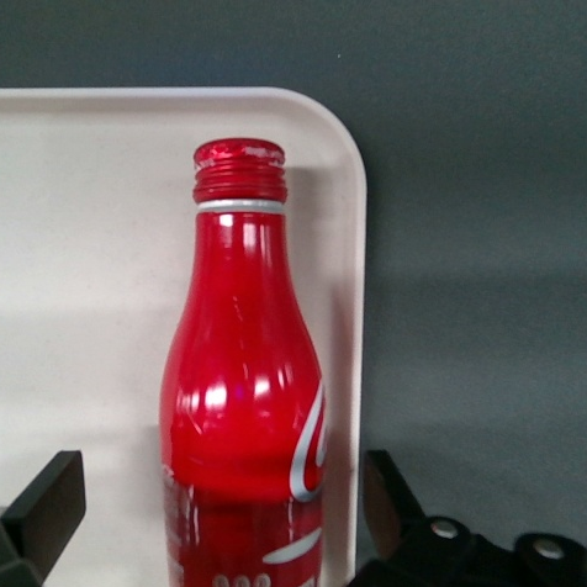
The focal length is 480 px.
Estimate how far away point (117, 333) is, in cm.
17.8
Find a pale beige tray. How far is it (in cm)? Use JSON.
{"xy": [10, 246], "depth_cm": 17.8}
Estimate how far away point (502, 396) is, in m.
0.175
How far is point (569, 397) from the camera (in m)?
0.174
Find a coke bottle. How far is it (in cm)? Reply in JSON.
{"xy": [243, 371], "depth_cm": 13.4}
